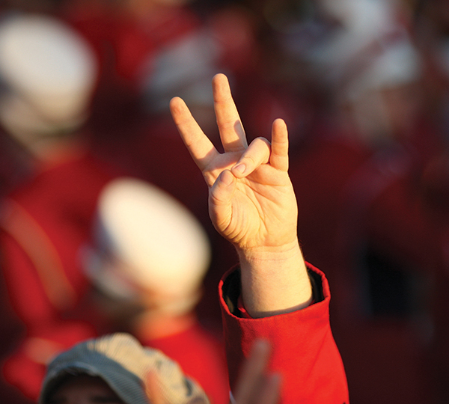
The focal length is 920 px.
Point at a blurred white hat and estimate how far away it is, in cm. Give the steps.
Pixel: (150, 245)
Endpoints: (106, 186), (193, 304)
Size in the image = sqrt((193 - 106)^2 + (304 - 186)^2) = 147 px
True size ≈ 24.0 cm
Depth = focal length * true size / size in the image = 920 * 24.0 / 147 = 150.2 cm
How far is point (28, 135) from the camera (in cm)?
194.8
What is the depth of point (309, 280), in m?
0.96
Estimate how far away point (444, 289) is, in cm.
147.2
